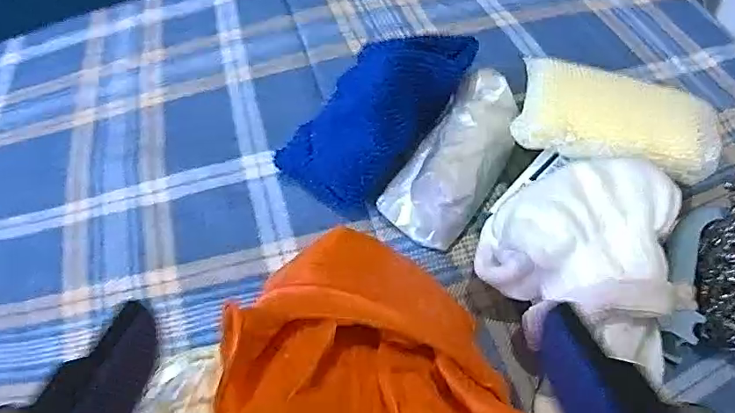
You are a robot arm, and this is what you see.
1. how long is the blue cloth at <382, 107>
I'd say 7.8 cm.
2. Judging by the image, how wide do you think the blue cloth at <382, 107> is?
I'd say 3.8 cm.
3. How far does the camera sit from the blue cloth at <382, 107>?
It's 19.0 cm away.
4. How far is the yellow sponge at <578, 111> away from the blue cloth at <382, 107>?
Approximately 7.4 cm.
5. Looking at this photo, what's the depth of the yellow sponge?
Roughly 19.1 cm.
